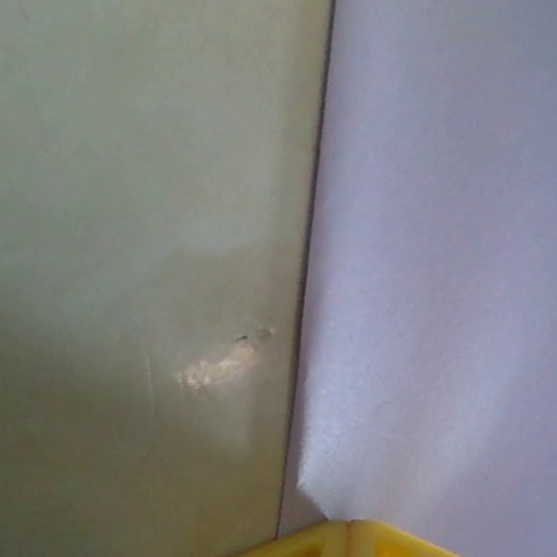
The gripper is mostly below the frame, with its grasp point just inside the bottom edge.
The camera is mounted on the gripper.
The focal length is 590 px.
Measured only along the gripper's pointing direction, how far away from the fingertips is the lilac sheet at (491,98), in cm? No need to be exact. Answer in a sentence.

The along-axis distance from the fingertips to the lilac sheet at (491,98) works out to 3 cm.

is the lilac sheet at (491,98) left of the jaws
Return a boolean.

false

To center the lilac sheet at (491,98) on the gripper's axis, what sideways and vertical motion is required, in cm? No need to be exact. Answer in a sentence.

The alignment correction needed for the lilac sheet at (491,98) in the tool frame is 2 cm to the right and 7 cm up.

